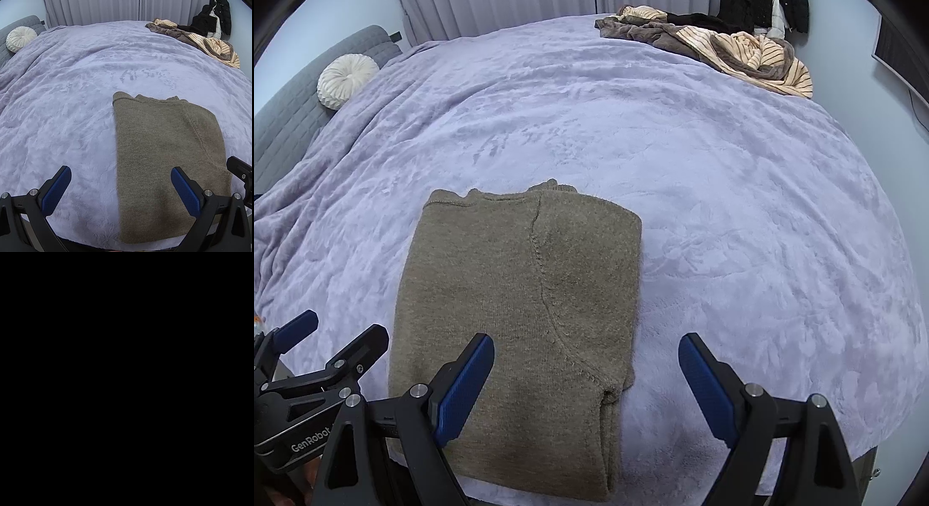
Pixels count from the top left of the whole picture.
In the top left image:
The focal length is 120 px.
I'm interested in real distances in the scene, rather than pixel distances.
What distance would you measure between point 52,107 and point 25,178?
0.214 meters

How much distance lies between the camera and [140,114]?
22.6 cm

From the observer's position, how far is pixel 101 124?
266 mm

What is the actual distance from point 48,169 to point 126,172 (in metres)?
0.165

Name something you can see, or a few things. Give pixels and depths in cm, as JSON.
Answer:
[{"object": "bed", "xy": [61, 116], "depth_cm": 28.1}]

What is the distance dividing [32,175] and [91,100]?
0.244 m

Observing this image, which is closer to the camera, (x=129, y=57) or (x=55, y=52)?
(x=129, y=57)

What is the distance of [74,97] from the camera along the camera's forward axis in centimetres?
32.0

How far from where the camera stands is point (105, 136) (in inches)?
9.63

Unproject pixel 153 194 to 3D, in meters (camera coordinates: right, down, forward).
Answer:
(0.038, 0.091, 0.140)

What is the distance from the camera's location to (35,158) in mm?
208

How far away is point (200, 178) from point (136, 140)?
0.126 meters

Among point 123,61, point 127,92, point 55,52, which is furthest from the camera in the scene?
point 55,52

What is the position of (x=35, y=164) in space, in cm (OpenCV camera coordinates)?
(-20.2, 8.4, 20.0)

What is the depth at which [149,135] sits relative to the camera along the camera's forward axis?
19.4 centimetres

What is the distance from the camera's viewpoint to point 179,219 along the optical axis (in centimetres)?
11.6

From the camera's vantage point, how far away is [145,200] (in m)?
0.138

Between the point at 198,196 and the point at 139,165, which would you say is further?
the point at 139,165
